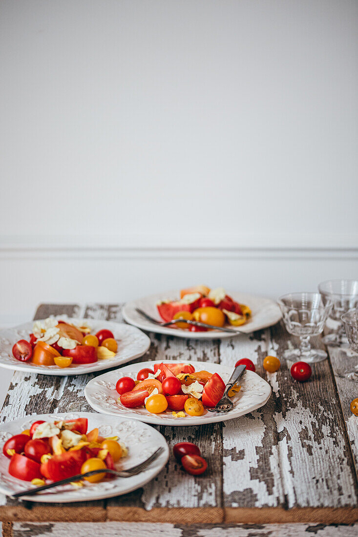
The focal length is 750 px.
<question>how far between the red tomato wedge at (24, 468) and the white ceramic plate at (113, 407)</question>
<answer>about 7.2 inches</answer>
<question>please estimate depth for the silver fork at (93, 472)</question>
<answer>about 36.1 inches</answer>
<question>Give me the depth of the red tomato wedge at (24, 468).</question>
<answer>about 36.7 inches</answer>
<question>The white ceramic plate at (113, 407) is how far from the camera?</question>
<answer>about 42.5 inches</answer>
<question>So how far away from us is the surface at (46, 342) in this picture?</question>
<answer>about 48.9 inches</answer>
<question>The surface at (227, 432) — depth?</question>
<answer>about 42.2 inches</answer>
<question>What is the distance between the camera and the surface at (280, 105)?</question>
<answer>about 61.9 inches</answer>
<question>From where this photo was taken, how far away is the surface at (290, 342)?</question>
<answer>about 54.8 inches</answer>
